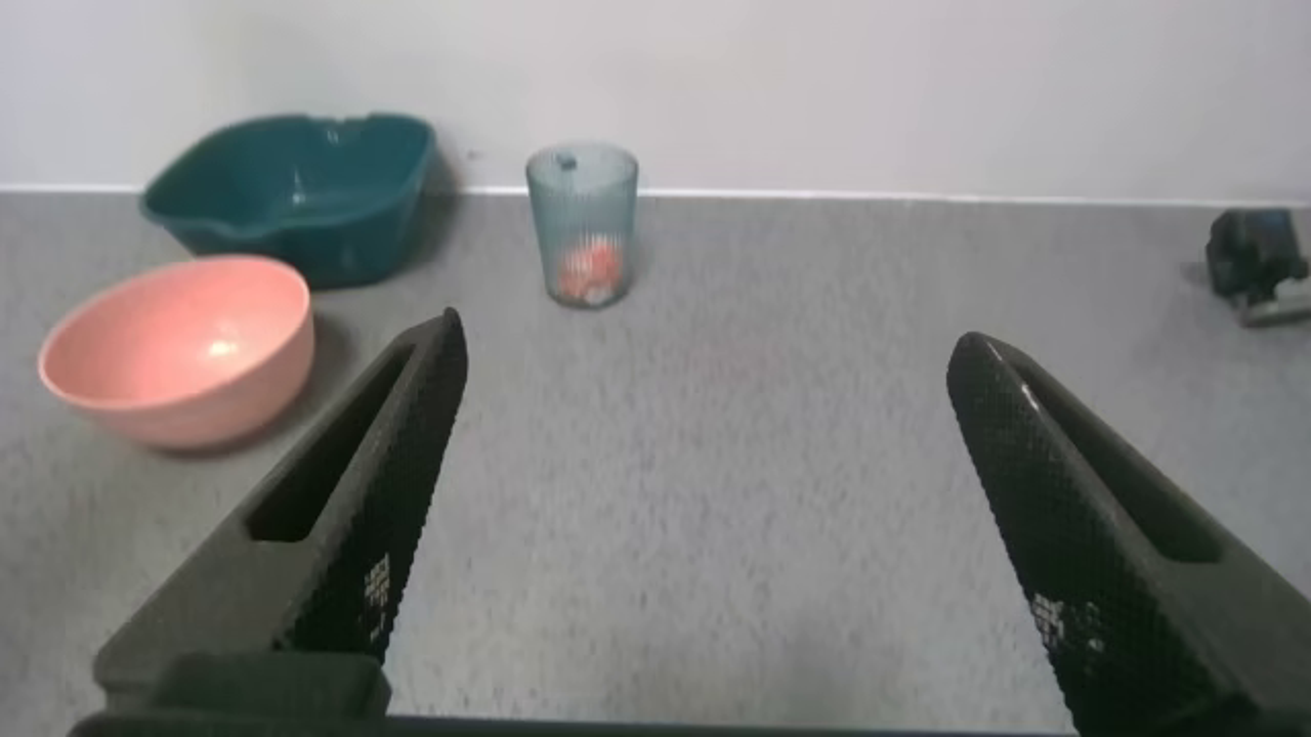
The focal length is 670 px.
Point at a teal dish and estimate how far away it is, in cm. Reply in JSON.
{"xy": [293, 187], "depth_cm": 64.6}
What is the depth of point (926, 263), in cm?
60.7
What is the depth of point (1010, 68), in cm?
61.9
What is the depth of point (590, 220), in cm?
48.7
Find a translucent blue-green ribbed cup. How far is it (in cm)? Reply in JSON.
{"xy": [588, 191], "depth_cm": 47.2}
